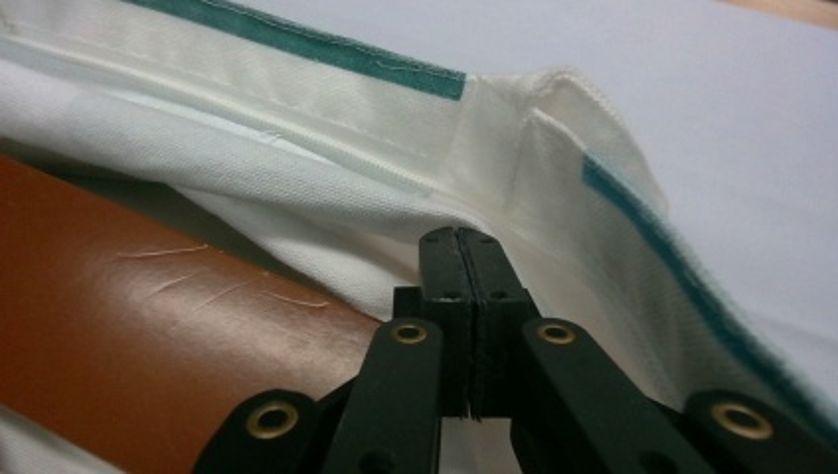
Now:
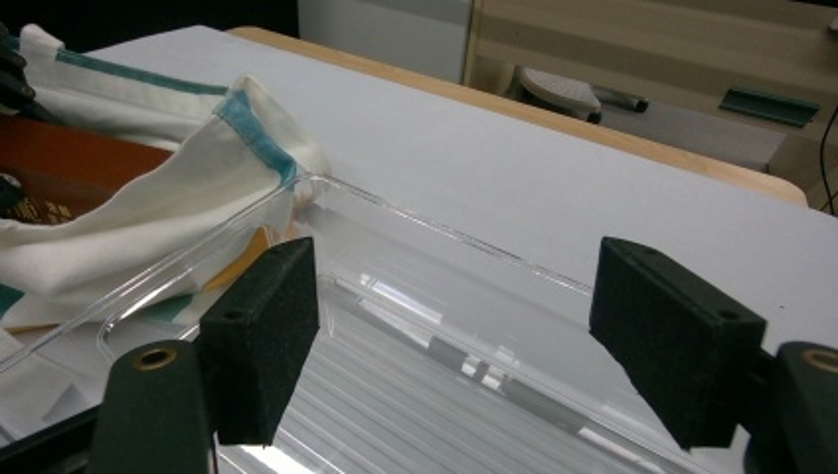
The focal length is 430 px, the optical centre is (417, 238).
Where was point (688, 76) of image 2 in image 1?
out of view
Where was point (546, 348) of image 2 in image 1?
out of view
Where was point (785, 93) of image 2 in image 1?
out of view
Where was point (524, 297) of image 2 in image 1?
out of view
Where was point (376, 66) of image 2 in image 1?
out of view
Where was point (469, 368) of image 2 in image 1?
out of view
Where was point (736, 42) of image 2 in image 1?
out of view
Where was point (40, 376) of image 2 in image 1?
out of view
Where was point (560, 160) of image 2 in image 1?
out of view
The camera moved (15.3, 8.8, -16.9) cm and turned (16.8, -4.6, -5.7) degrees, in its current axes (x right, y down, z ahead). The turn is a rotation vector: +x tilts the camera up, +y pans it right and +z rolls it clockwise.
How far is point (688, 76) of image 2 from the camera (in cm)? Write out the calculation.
Match in image 1: out of view, so can't triangulate
Depth by eye ≈ 122.3 cm
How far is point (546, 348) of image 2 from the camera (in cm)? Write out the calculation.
Match in image 1: out of view, so can't triangulate
Depth by eye ≈ 24.3 cm
